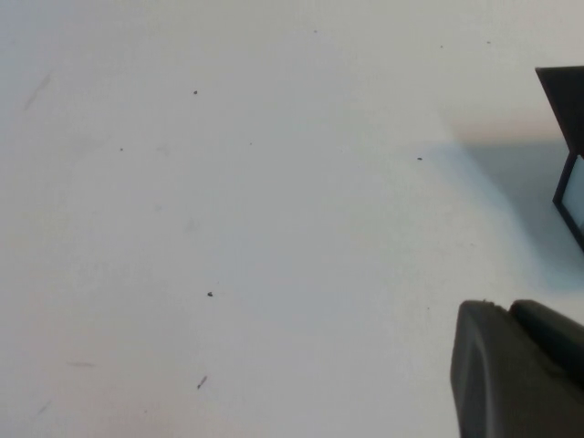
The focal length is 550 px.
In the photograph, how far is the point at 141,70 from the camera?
428 millimetres

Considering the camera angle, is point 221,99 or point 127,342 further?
point 221,99

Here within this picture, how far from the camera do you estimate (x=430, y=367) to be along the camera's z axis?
23.3cm

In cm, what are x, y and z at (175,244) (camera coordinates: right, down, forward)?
(-5.9, 0.9, 29.0)

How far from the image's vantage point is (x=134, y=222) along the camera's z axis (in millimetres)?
306

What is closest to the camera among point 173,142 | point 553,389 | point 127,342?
point 553,389

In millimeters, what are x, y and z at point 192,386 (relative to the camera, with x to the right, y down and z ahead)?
(-40, 68, 234)

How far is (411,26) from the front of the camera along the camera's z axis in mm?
460

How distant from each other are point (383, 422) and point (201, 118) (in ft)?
0.797

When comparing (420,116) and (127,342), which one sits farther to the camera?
(420,116)

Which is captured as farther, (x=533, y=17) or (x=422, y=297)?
(x=533, y=17)

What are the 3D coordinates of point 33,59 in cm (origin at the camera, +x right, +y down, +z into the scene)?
(-20.6, -13.5, 44.8)

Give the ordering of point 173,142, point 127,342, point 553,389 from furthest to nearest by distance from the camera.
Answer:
point 173,142 > point 127,342 > point 553,389

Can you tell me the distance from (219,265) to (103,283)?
5.7 cm

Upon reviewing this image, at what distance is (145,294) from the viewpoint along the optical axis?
0.881 feet

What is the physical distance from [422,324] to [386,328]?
0.054 ft

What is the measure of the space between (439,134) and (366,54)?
0.116m

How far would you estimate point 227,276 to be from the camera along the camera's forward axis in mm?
274

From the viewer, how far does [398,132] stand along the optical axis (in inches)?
14.02

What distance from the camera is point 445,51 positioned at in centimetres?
42.6

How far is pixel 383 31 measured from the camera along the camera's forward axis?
17.97 inches

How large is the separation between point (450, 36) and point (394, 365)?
0.309 meters

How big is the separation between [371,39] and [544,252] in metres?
0.245
